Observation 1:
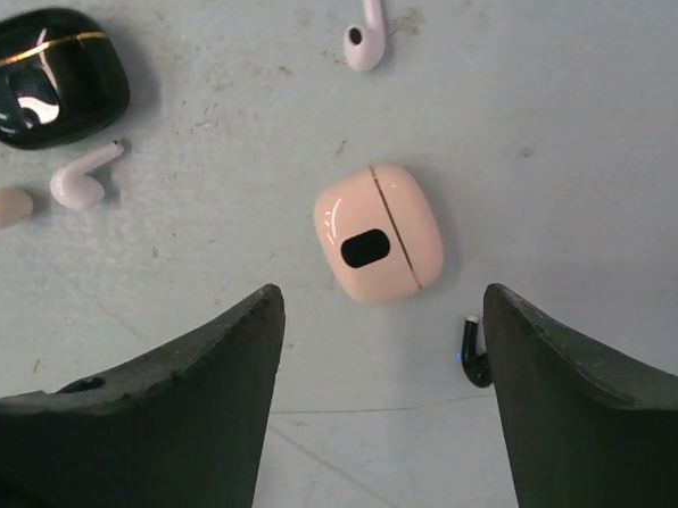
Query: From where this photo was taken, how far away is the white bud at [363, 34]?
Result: 177 millimetres
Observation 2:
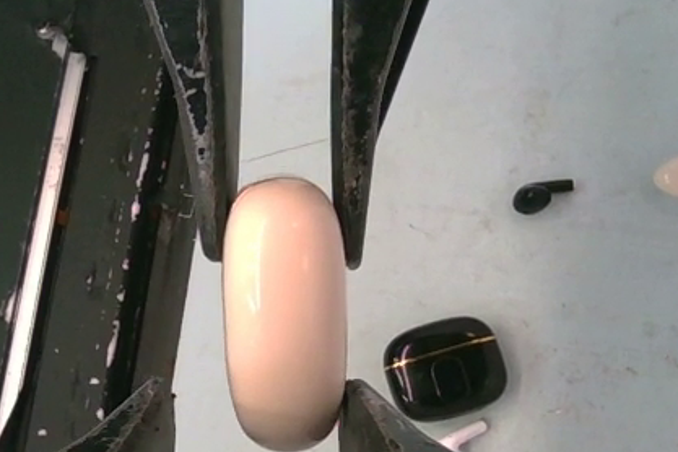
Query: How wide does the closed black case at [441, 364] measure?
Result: 52 millimetres
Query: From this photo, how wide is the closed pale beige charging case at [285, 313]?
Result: 22 millimetres
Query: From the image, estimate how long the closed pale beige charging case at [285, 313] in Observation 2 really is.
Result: 50 millimetres
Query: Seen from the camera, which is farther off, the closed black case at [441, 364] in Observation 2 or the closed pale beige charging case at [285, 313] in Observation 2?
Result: the closed black case
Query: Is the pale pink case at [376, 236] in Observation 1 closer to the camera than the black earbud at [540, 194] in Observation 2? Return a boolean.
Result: true
